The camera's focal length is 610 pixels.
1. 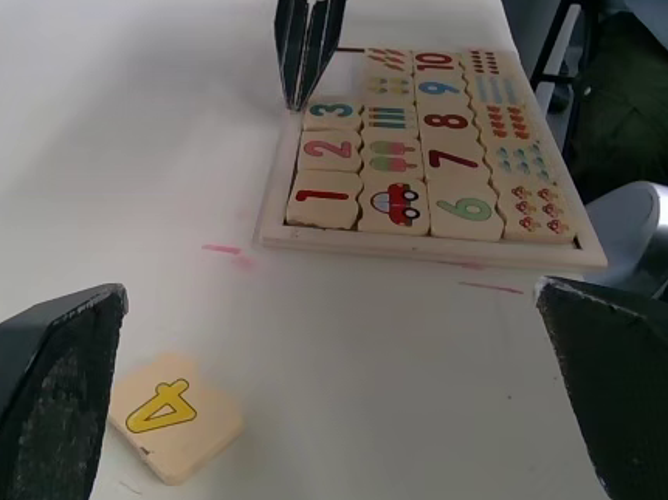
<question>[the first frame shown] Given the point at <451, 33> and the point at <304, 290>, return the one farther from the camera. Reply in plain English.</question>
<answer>The point at <451, 33> sits farther back.</answer>
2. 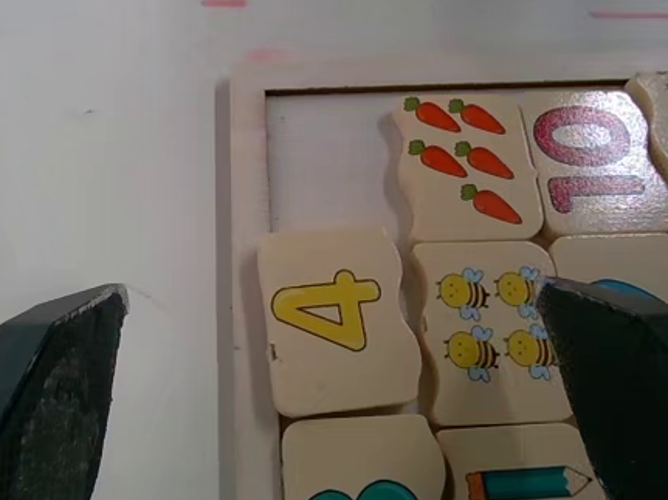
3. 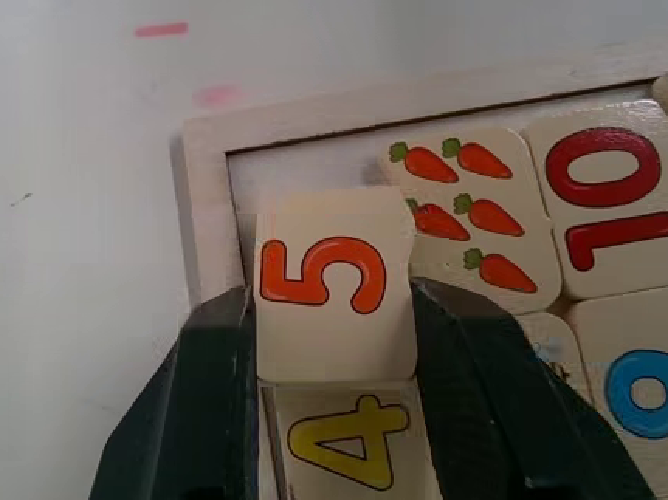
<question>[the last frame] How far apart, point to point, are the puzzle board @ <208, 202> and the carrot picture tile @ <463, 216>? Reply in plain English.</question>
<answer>They're about 5.0 centimetres apart.</answer>
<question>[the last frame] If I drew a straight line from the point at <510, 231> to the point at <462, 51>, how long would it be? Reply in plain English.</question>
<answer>~4.1 centimetres</answer>
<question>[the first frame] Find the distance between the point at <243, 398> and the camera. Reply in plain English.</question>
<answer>Maybe 17.8 centimetres.</answer>
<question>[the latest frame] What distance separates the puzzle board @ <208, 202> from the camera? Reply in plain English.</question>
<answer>Estimated at 12.1 centimetres.</answer>
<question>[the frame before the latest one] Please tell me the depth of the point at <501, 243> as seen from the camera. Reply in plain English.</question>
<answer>About 13.1 centimetres.</answer>
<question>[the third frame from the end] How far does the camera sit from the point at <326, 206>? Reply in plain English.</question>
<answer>I'd estimate 24.2 centimetres.</answer>
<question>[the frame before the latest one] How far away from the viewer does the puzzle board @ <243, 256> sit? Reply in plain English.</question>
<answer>The puzzle board @ <243, 256> sits about 12.9 centimetres away.</answer>
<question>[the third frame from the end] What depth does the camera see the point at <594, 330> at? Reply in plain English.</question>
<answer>It's roughly 9.0 centimetres from the lens.</answer>
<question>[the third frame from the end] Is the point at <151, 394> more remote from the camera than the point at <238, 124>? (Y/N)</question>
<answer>N.</answer>
